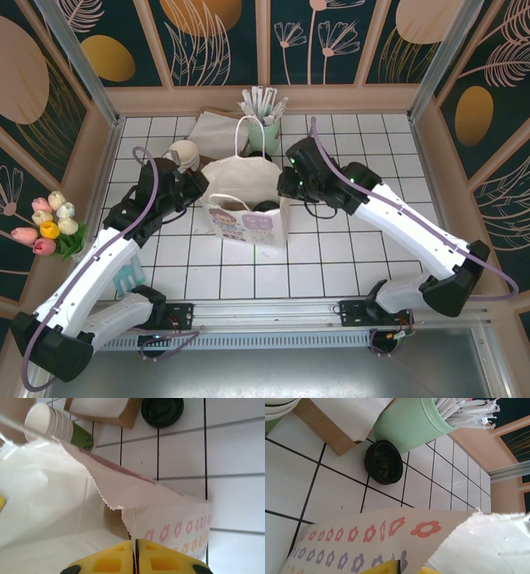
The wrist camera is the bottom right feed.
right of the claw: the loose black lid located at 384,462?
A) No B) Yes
A
